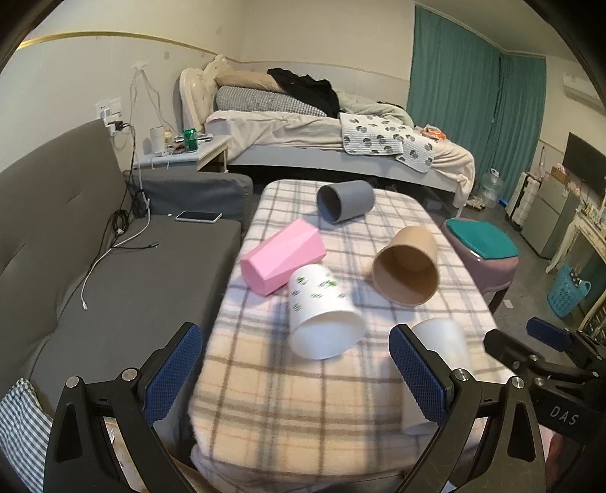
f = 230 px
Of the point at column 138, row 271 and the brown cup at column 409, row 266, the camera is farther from the point at column 138, row 271.
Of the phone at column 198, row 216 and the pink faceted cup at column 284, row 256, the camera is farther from the phone.
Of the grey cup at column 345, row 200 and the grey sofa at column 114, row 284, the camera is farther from the grey sofa.
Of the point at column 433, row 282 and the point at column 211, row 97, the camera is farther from the point at column 211, row 97.
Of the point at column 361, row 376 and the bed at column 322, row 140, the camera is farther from the bed at column 322, row 140.
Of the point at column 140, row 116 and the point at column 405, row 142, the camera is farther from the point at column 405, row 142.
